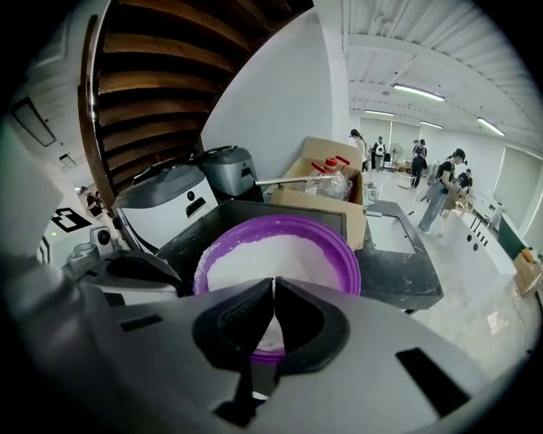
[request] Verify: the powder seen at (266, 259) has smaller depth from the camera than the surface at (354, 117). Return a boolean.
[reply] True
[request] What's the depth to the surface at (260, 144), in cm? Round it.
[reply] 130 centimeters.
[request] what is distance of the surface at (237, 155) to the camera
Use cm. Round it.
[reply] Approximately 107 centimeters.
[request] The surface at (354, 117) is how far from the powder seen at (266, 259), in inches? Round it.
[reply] I'd say 223 inches.
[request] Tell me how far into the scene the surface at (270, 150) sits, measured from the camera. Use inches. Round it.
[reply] 52 inches.
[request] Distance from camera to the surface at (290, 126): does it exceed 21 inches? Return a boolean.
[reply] True
